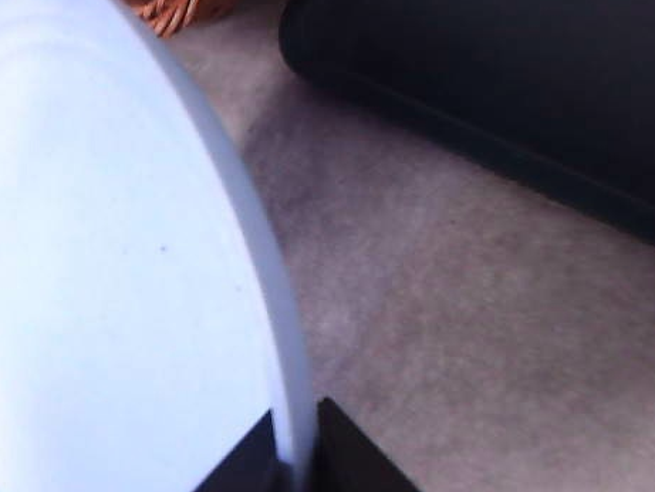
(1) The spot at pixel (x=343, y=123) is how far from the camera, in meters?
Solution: about 0.289 m
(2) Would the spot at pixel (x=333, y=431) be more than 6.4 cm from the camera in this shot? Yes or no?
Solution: yes
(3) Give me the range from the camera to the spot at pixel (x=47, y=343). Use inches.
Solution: about 6.7 in
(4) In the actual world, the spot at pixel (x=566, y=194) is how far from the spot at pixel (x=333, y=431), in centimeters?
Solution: about 17.2 cm
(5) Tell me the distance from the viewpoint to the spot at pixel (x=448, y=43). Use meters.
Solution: about 0.270 m
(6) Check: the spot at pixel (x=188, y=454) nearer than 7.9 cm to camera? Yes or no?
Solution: no
